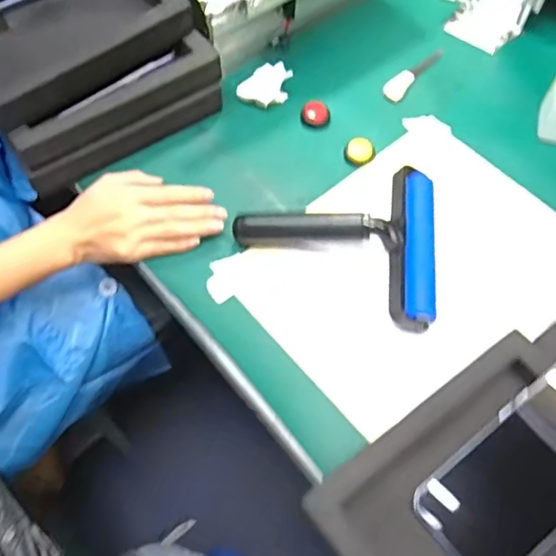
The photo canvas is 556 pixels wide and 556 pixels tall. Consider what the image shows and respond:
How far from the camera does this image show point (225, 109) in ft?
1.98

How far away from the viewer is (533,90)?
0.65m

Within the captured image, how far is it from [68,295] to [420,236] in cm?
38.0

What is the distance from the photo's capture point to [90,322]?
1.998 ft

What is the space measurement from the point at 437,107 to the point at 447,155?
0.08m

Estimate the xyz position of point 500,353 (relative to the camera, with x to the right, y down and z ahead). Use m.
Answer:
(0.173, 0.059, 0.433)

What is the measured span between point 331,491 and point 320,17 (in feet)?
1.80

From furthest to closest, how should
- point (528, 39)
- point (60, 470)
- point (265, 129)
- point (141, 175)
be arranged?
point (60, 470) > point (528, 39) > point (265, 129) > point (141, 175)

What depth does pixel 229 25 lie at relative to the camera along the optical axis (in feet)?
1.94

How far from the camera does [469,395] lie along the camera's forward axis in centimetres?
41.5

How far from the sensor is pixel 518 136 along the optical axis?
0.63 meters

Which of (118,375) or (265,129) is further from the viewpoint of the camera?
(118,375)

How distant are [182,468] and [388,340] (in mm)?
715

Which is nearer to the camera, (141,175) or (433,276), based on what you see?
(433,276)

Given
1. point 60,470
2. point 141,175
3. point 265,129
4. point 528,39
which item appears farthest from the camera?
point 60,470

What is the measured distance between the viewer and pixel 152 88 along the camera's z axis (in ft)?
1.82

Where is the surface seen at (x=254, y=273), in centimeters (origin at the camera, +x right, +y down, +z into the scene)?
(-2.3, -0.4, 50.7)

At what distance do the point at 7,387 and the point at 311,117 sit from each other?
1.454ft

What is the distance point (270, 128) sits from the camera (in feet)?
1.97

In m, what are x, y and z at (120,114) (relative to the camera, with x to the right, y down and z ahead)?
(-0.160, -0.164, 0.550)

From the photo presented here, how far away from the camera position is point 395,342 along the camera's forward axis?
481 millimetres

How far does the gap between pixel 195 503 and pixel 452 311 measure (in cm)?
76.5

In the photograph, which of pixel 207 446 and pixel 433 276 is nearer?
pixel 433 276
